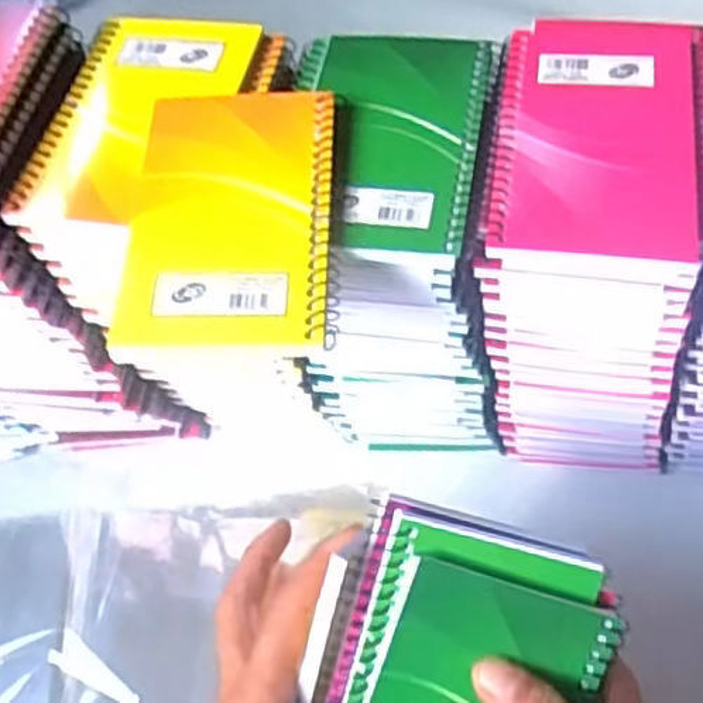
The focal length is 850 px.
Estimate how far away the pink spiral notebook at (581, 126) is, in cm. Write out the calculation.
Edges: (594, 22), (594, 255)
Real size ~ 10.0 cm
Size in pixels = 255 - 22 = 233 px
Depth = focal length * real size / size in pixels = 850 * 10.0 / 233 = 36.5 cm
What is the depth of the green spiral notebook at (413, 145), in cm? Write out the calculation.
Edges: (401, 36), (401, 252)
Real size ~ 9.6 cm
Size in pixels = 252 - 36 = 216 px
Depth = focal length * real size / size in pixels = 850 * 9.6 / 216 = 37.8 cm
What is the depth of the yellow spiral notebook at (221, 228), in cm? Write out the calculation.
Edges: (223, 96), (223, 352)
Real size ~ 10.4 cm
Size in pixels = 352 - 96 = 256 px
Depth = focal length * real size / size in pixels = 850 * 10.4 / 256 = 34.5 cm
